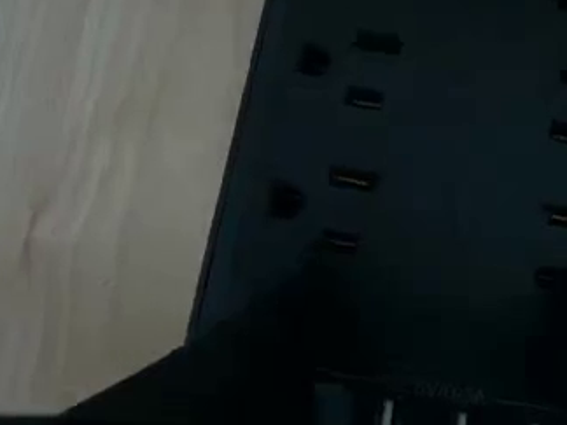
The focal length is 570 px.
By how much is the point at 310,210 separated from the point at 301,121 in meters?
0.02

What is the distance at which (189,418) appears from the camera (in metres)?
0.06

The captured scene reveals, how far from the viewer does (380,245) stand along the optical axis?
10.5 centimetres

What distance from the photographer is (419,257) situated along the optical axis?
10.3 cm

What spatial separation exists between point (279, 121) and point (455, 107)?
0.04m

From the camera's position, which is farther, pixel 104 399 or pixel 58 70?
pixel 58 70

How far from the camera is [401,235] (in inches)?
4.12

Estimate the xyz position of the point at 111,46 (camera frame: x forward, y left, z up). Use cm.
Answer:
(13.5, 3.8, 3.7)

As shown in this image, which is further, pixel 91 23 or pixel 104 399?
pixel 91 23

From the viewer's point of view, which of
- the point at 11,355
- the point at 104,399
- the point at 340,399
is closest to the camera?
the point at 104,399

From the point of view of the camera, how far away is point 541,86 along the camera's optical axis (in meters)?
0.11

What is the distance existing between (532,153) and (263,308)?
0.06 m

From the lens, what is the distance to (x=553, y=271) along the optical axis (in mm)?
100

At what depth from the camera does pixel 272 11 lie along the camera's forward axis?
0.398 ft

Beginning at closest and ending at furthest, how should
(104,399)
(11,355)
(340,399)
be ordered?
(104,399) < (340,399) < (11,355)

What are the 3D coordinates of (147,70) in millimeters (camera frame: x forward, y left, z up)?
(133, 29, 32)

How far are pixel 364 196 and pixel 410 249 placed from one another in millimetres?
13

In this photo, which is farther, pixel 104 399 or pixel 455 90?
pixel 455 90

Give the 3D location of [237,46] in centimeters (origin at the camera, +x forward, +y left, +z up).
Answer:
(13.1, 1.0, 3.8)

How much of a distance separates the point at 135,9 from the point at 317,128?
5.4cm

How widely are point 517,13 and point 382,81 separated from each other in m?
0.03

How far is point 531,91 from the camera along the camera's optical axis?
4.24 inches

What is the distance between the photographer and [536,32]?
0.360 ft
